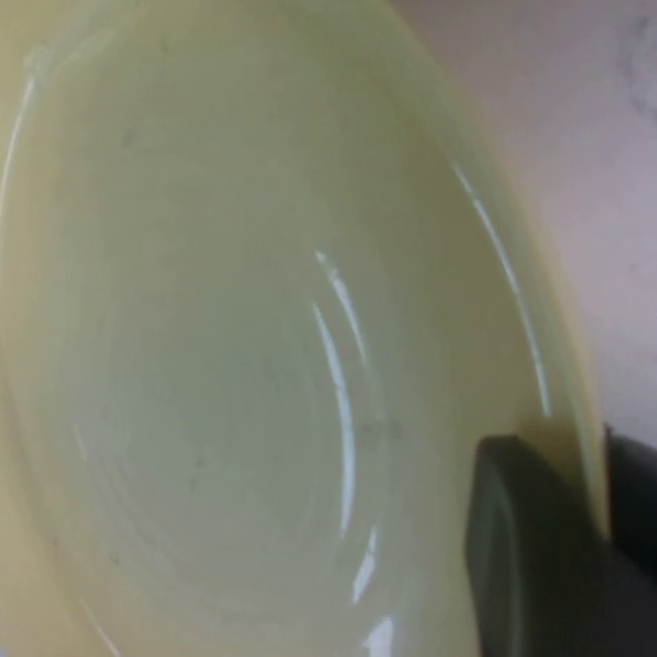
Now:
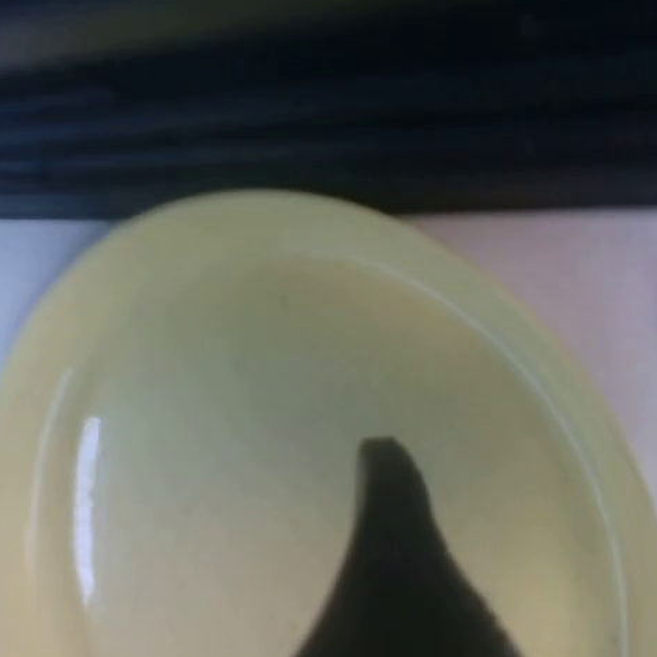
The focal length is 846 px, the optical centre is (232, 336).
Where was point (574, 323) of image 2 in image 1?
[525, 89]
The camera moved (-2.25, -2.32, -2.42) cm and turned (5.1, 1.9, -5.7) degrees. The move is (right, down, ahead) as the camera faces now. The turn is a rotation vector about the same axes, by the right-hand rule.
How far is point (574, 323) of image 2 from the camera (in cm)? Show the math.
In image 1: (525, 89)
Lens distortion: small
With the camera's turn undone = (525, 89) rotated by (-5.1, -1.9, 5.7) degrees = (507, 199)
Disparity in y = 199 - 323 = -124 px
Pixels from centre = 199 - 336 = -137 px
Depth = (focal length * move down - pixels from centre * move ahead) / disparity = (846 * (-2.32) - (-137) * (-2.42)) / (-124) = (-1962.72 - 331.54) / (-124) = -2294.26 / (-124) = 18.5 cm
